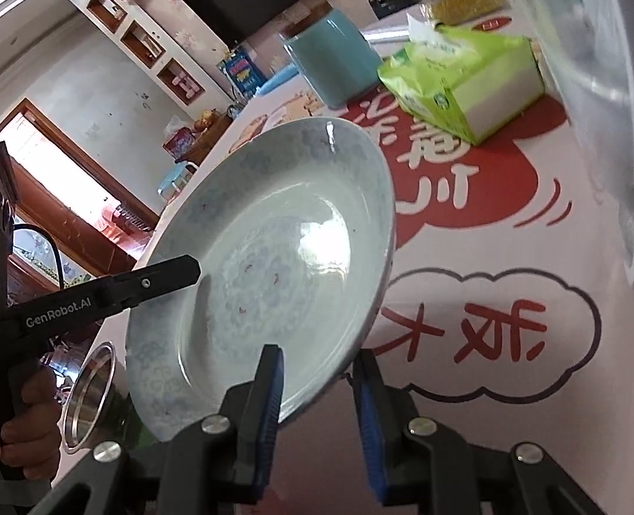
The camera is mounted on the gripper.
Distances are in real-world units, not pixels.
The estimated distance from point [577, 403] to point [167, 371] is 0.209 metres.
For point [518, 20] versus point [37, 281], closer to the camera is point [518, 20].
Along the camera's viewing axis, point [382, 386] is 0.094 metres out.
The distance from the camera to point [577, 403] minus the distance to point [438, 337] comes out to -0.070 metres.
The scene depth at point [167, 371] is 0.179 metres.
